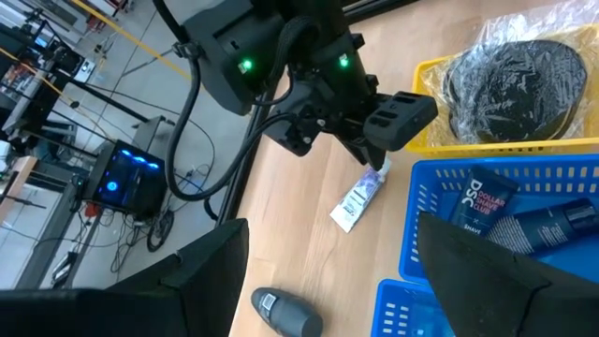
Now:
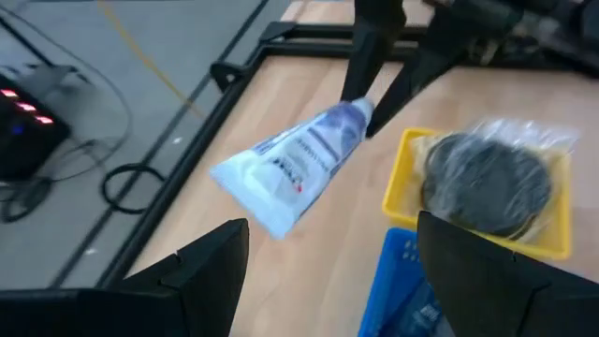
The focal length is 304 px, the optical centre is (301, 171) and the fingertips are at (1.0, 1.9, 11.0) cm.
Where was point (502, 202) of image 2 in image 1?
[531, 104]
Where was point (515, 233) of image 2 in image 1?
[556, 132]
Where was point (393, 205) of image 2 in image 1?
[420, 141]
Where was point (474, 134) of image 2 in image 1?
[483, 44]
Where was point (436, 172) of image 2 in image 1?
[457, 97]
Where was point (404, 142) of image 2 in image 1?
[417, 77]
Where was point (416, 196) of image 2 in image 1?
[445, 125]
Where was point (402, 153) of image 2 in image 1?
[417, 88]
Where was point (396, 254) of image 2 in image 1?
[429, 185]
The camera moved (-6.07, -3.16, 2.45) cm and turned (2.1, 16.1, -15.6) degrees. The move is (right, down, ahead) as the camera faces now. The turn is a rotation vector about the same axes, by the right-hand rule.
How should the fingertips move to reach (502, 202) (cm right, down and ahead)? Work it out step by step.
In image 1: (531, 104)
Lens distortion: small
Without the rotation = (531, 104) rotated by (-2.1, -16.1, 15.6) degrees = (424, 169)
Parallax in x = 424 - 502 = -78 px
Pixels from centre = 424 - 301 = 123 px
Depth = (focal length · move right - pixels from centre · move ahead) / parallax = (304 · (-6.07) - 123 · 2.45) / (-78) = (-1845.28 - 301.35) / (-78) = -2146.63 / (-78) = 27.5 cm
Right of the camera ≈ 18.3 cm
Down from the camera ≈ 2.9 cm
Offset = (right, down, depth) - fingertips = (18.3, 2.9, 27.5) - (1.0, 1.9, 11.0) = (17.3, 1.0, 16.5) cm
Between the fingers? no
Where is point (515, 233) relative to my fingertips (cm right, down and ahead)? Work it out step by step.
In image 1: (556, 132)
Lens distortion: small
Without the rotation = (556, 132) rotated by (-2.1, -16.1, 15.6) degrees = (436, 197)
Parallax in x = 436 - 515 = -79 px
Pixels from centre = 436 - 301 = 135 px
Depth = (focal length · move right - pixels from centre · move ahead) / parallax = (304 · (-6.07) - 135 · 2.45) / (-79) = (-1845.28 - 330.75) / (-79) = -2176.03 / (-79) = 27.5 cm
Right of the camera ≈ 19.5 cm
Down from the camera ≈ 5.7 cm
Offset = (right, down, depth) - fingertips = (19.5, 5.7, 27.5) - (1.0, 1.9, 11.0) = (18.5, 3.8, 16.5) cm
Between the fingers? no
